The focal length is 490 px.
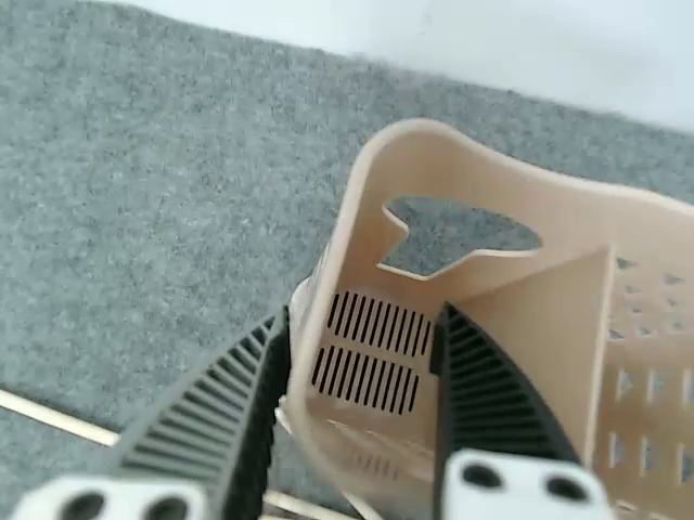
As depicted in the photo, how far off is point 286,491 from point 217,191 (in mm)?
144

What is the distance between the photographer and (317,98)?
25.8cm

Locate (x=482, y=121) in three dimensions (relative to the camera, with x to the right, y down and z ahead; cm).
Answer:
(7.9, -7.4, 27.2)

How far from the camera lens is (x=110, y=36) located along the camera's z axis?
24.8 cm

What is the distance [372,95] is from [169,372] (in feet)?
0.57

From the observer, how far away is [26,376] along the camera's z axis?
21.9 cm

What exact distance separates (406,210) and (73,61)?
181mm

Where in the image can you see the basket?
(510, 314)

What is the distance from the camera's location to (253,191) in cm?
24.5

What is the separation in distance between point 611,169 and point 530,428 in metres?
0.24

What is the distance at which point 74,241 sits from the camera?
22.7 centimetres

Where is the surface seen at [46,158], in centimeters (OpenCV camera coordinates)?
(-13.6, -4.5, 23.1)

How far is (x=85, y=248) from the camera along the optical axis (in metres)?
0.23

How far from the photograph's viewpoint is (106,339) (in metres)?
0.22

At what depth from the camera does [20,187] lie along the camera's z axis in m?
0.23
